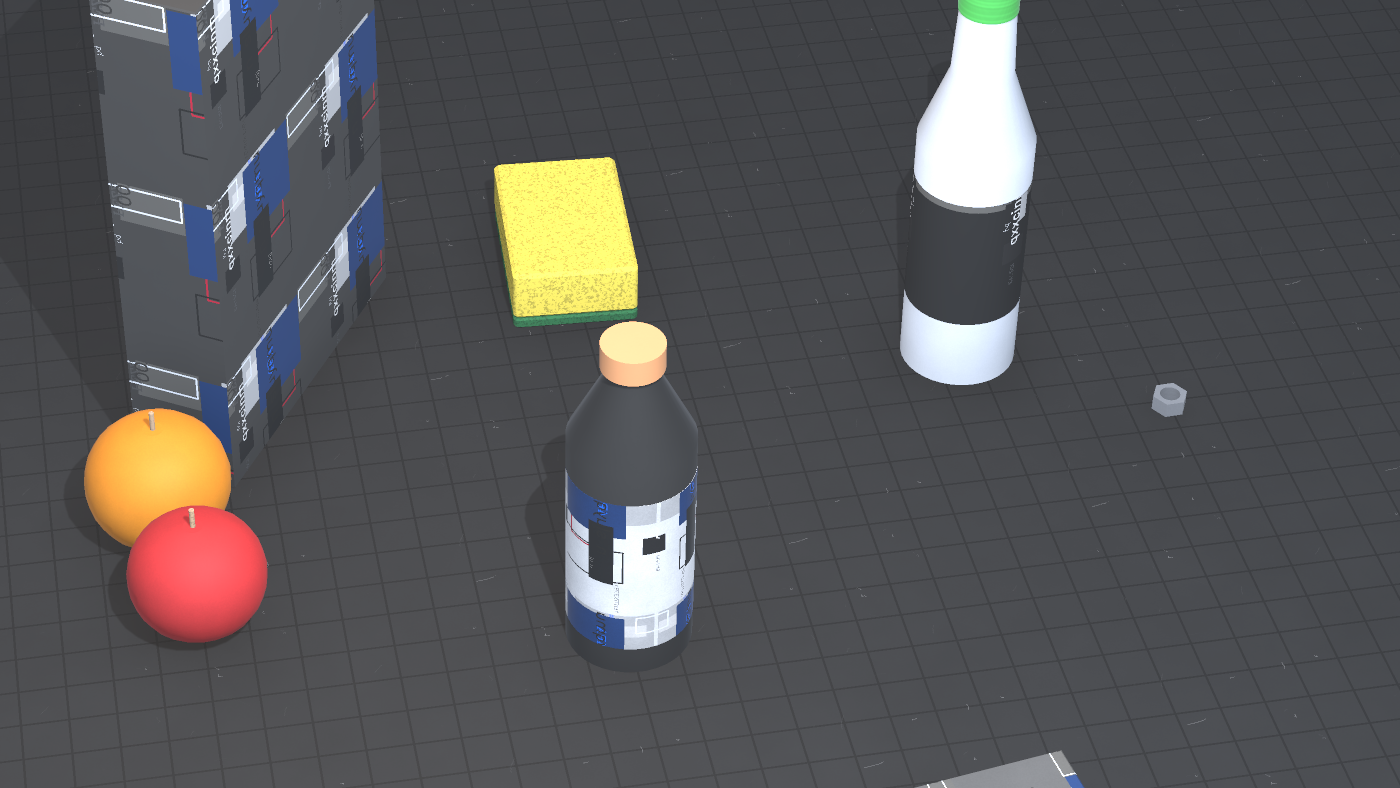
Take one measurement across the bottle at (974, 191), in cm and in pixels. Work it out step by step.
Physical size ≈ 6.0 cm
Edge pixels: (912, 186), (1030, 196)
Size in the image = √((1030 − 912)² + (196 − 186)²) = 118 px
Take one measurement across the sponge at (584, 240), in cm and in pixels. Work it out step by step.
Physical size ≈ 6.9 cm
Edge pixels: (500, 246), (630, 237)
Size in the image = √((630 − 500)² + (246 − 237)²) = 130 px
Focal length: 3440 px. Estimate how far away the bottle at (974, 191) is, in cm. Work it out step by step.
Distance from the camera = focal length × physical size ÷ size in the image = 3440 × 6.0 ÷ 118 = 174.9 cm
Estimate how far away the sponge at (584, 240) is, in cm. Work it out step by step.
Distance from the camera = focal length × physical size ÷ size in the image = 3440 × 6.9 ÷ 130 = 182.6 cm
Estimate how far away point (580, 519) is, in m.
1.57
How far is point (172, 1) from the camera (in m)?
1.54
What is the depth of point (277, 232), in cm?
168.5
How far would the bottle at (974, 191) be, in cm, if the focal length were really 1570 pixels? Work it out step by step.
Distance from the camera = focal length × physical size ÷ size in the image = 1570 × 6.0 ÷ 118 = 79.8 cm
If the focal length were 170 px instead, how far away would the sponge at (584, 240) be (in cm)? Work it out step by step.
Distance from the camera = focal length × physical size ÷ size in the image = 170 × 6.9 ÷ 130 = 9.0 cm
